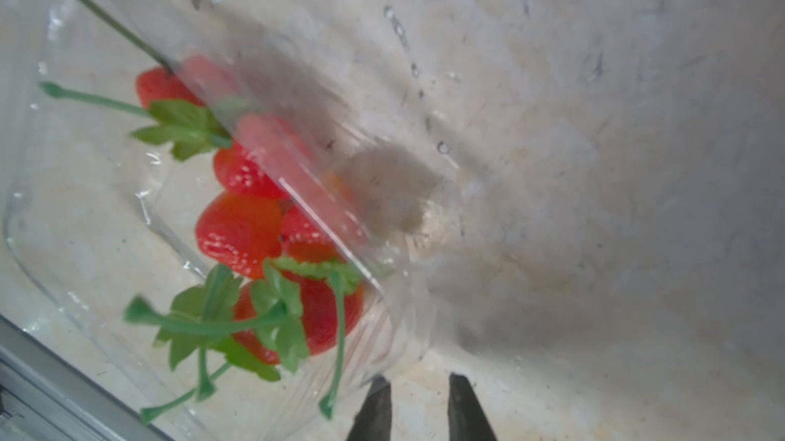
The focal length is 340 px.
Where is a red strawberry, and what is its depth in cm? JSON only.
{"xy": [240, 223], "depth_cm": 8.9}
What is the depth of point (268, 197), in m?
0.093
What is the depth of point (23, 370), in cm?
20.1
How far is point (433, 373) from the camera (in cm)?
11.0
